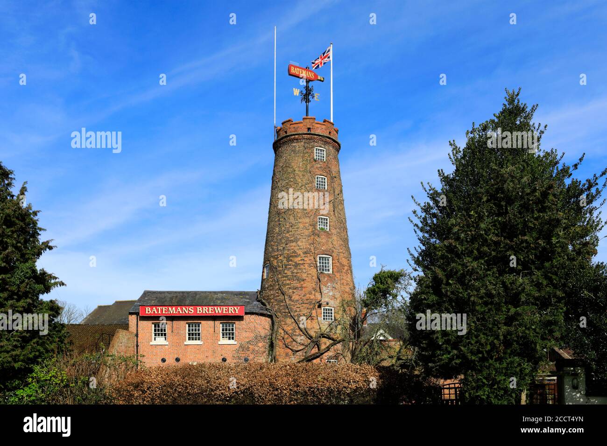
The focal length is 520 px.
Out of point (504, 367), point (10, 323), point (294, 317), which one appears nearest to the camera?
point (504, 367)

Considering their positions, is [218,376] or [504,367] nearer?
[504,367]

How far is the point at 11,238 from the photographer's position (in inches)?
969

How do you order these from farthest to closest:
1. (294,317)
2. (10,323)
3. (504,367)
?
(294,317)
(10,323)
(504,367)

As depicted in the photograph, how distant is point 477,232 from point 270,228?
63.1 feet

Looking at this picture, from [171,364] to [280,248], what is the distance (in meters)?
10.3

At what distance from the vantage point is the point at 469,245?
1917 centimetres

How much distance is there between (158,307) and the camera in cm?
3434

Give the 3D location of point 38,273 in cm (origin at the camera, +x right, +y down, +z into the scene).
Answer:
(-1302, 247, 2550)

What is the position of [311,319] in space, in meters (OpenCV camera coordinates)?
(0.50, 6.29, 33.66)

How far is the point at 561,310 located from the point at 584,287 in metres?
1.35

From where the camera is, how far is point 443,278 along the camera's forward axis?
19.2m

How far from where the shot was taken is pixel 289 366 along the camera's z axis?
993 inches

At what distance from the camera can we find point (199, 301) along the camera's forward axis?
35688 mm

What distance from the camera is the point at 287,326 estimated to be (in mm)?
33969

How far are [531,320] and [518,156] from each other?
32.5 ft

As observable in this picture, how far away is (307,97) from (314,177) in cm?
619

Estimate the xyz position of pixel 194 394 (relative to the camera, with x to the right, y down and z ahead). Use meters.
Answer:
(-5.40, 8.46, 25.55)

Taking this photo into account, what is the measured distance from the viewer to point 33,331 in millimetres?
24688

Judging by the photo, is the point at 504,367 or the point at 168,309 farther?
the point at 168,309

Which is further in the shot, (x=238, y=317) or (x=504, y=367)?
(x=238, y=317)

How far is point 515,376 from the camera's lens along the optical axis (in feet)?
56.7

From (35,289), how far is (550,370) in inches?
963
